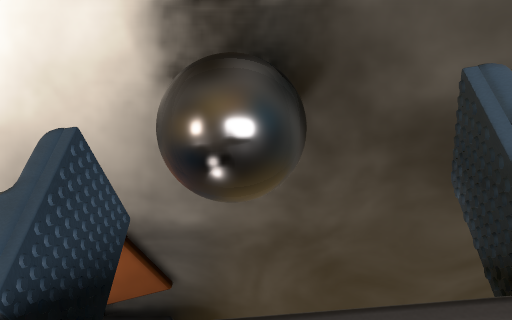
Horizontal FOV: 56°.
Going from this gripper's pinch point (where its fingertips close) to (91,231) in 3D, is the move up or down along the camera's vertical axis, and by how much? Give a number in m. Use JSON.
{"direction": "down", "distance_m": 0.020}

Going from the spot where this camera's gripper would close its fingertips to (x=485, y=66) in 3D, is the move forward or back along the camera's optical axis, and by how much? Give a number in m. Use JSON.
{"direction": "back", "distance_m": 0.023}

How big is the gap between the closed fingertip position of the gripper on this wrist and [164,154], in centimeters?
3.0

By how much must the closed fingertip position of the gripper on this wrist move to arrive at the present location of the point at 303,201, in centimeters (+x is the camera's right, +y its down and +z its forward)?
(1.6, 1.9, 7.0)

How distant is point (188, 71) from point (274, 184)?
0.130 feet

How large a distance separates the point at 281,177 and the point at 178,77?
0.040 m

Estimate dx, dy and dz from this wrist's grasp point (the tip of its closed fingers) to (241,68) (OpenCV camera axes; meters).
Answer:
(-0.008, -0.023, -0.001)

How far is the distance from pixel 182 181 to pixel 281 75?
0.135ft

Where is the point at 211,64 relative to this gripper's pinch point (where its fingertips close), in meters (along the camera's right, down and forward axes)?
(-0.016, -0.024, 0.001)

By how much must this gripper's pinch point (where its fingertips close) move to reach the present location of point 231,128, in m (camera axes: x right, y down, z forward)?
(-0.010, -0.006, -0.007)

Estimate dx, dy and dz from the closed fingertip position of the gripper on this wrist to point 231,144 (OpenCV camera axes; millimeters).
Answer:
(-10, -2, -6)

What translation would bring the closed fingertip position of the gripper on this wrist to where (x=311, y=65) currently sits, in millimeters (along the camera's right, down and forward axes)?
(14, -29, 26)

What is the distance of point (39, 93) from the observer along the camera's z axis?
0.168 metres

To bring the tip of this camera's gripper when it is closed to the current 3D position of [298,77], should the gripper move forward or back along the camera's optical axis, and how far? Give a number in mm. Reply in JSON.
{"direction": "forward", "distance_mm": 29}

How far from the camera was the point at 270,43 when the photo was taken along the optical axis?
15.2 cm

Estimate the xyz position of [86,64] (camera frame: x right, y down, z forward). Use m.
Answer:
(-0.056, -0.031, 0.159)

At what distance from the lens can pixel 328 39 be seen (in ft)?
0.494

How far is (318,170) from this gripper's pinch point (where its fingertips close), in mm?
61

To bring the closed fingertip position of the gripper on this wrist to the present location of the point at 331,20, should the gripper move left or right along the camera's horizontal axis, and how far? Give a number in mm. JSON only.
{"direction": "right", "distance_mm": 19}

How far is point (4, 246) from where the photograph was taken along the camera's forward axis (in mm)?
98
